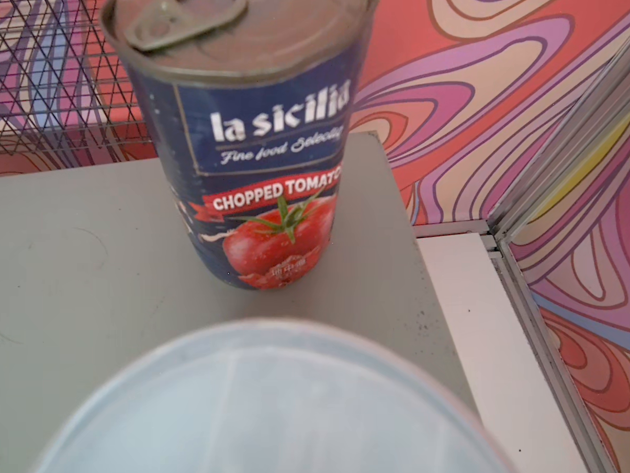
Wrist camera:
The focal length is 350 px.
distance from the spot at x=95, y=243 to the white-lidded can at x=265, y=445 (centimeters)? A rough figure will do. About 14 cm.
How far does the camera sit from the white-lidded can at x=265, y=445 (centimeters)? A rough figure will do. It's 8 cm away.
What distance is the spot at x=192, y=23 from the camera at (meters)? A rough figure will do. Estimated at 0.08 m.
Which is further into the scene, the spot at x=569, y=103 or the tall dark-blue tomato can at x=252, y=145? The spot at x=569, y=103 is the farther one.
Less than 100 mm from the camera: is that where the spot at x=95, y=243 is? Nope.
